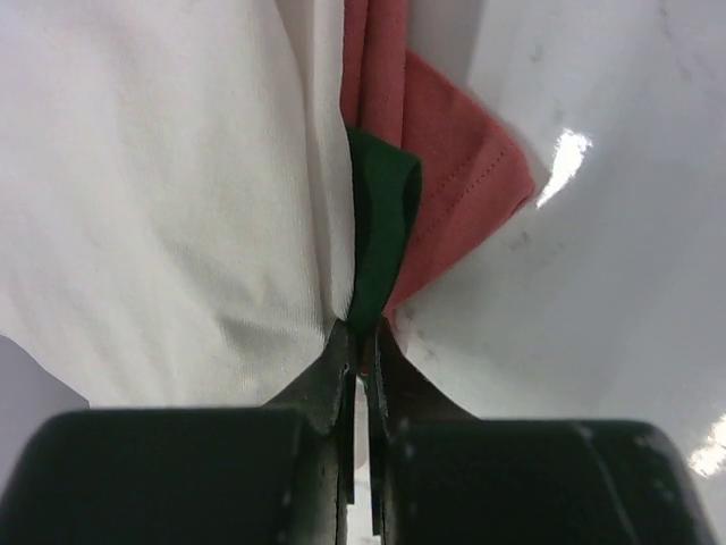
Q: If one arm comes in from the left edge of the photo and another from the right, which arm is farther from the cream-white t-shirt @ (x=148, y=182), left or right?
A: right
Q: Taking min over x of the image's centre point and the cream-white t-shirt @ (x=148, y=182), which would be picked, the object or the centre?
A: the object
